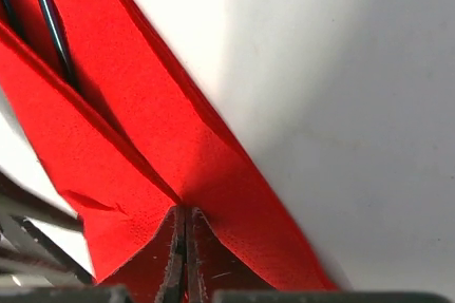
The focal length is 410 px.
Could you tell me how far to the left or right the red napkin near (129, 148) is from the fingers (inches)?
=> left by 0.8
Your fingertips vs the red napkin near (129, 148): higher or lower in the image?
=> lower
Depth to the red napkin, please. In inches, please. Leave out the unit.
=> 5.9
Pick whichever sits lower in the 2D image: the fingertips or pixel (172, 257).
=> pixel (172, 257)
